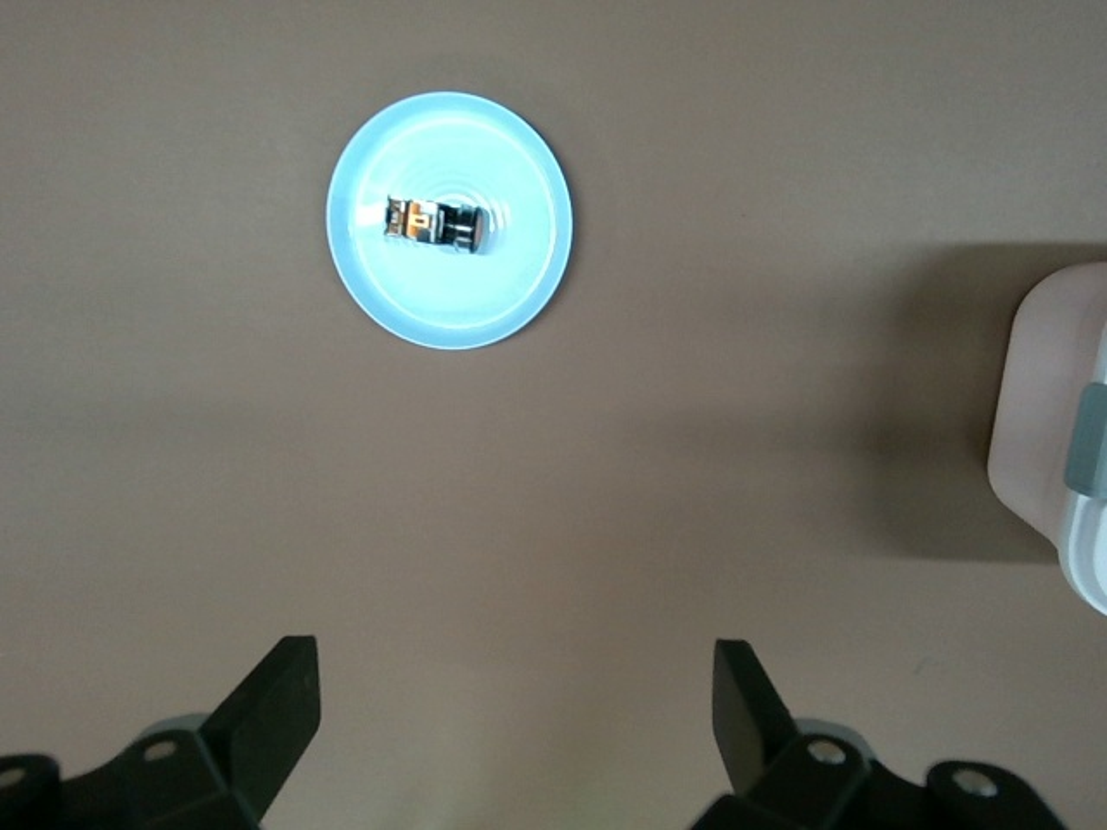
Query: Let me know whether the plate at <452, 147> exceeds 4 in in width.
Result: Yes
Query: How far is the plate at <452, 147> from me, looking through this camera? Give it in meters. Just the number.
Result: 0.50
